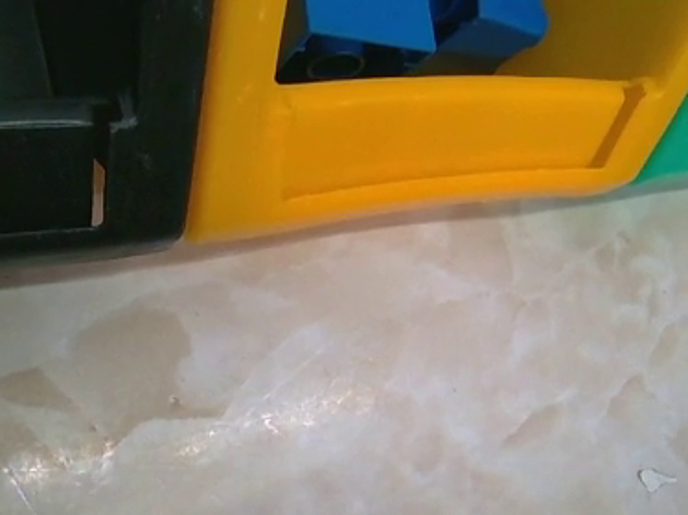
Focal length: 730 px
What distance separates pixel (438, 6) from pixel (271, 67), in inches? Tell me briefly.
3.4 inches
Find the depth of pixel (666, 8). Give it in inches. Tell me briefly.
Pixel (666, 8) sits about 6.7 inches away.
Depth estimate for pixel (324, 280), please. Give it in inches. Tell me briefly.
Roughly 6.9 inches.
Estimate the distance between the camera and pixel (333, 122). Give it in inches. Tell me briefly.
Somewhere near 5.1 inches.
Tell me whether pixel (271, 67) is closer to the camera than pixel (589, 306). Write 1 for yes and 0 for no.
1
